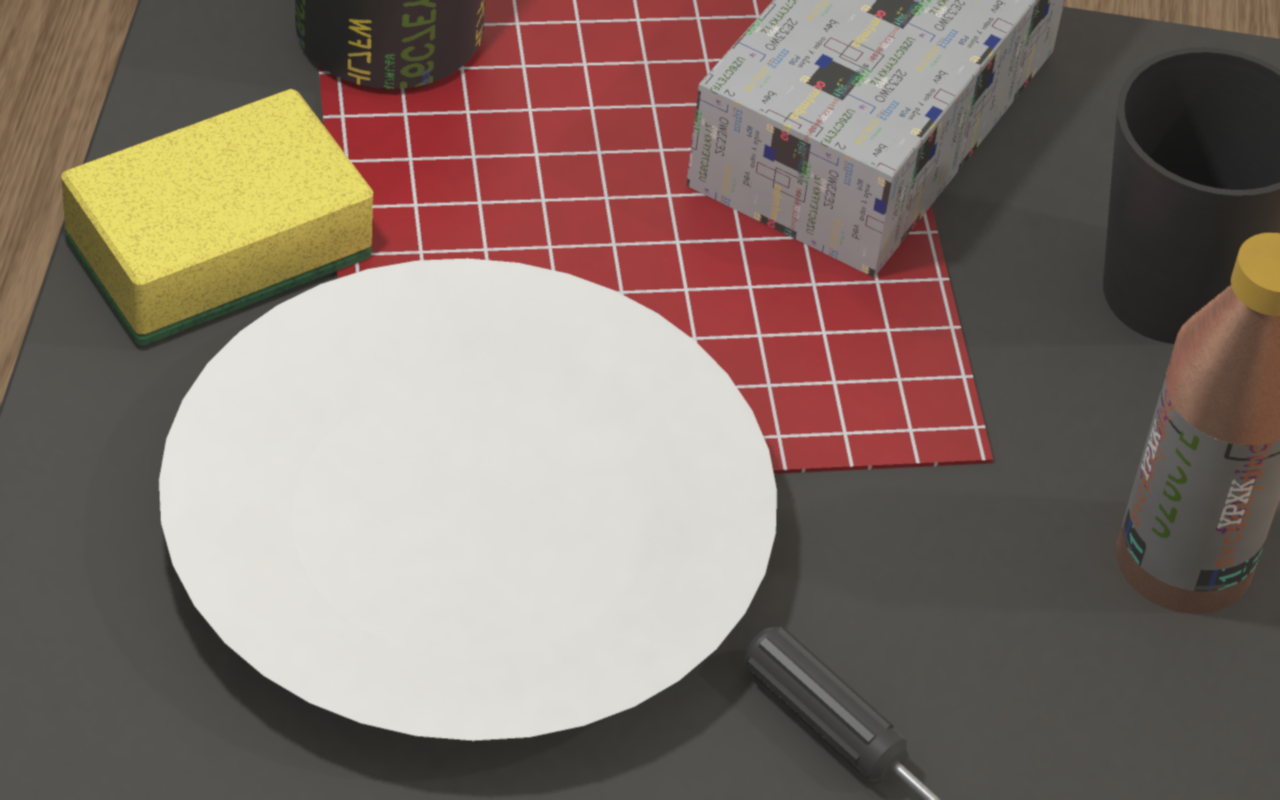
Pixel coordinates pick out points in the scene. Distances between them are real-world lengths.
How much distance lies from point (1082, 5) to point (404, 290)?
3.921 feet

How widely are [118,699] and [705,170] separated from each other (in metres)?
0.363

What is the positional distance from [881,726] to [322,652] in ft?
0.710

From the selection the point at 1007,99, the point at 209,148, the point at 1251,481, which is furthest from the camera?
the point at 1007,99

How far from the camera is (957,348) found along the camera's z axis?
1.487m

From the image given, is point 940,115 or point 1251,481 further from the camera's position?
point 940,115

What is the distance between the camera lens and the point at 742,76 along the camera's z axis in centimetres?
149.3

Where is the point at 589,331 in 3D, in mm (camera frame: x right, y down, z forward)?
(-21, -29, 1455)

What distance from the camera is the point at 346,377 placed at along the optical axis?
1439mm

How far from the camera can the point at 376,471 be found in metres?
1.414

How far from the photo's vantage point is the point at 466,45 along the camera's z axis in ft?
5.114

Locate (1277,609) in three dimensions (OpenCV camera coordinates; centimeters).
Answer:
(25.8, 8.5, 141.2)

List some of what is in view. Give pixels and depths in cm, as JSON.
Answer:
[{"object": "plate", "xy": [468, 499], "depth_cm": 140.8}, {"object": "sponge", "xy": [217, 216], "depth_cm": 144.8}]

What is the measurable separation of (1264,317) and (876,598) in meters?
0.205

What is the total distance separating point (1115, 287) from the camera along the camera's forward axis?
1498 millimetres

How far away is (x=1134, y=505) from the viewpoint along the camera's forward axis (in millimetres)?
1393

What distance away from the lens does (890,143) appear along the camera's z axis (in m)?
1.473

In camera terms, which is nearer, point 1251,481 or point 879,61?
point 1251,481
